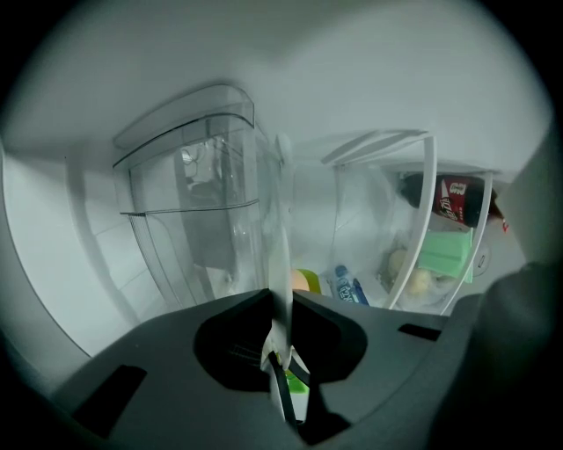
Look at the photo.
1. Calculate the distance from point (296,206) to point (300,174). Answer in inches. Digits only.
3.7
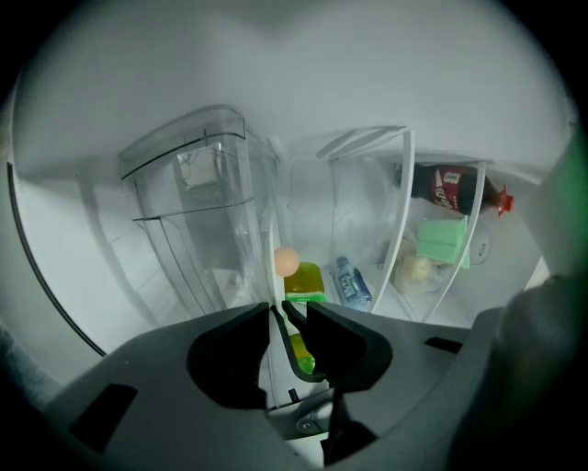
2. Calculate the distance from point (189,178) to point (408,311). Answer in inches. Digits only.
21.0
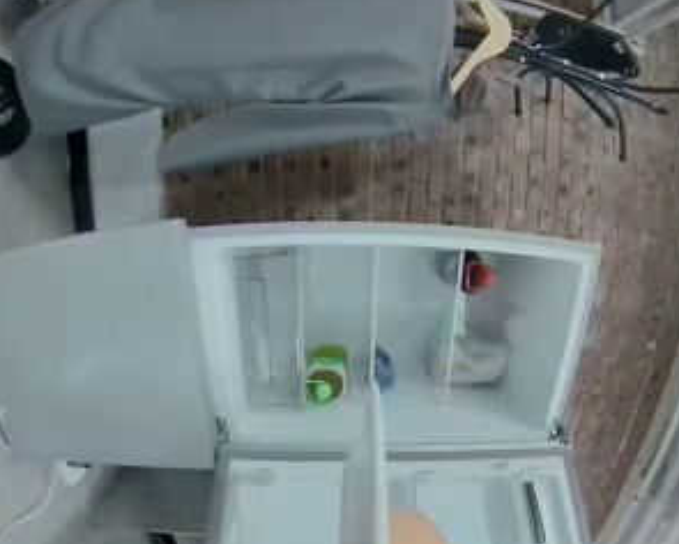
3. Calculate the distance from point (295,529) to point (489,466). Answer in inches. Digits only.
16.3
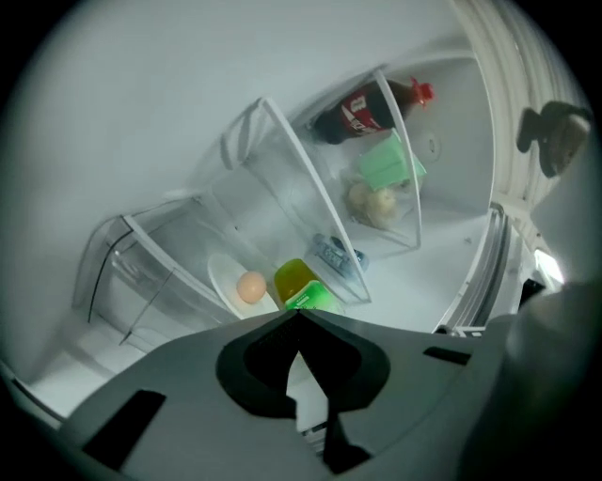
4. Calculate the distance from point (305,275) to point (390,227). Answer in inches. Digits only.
11.9
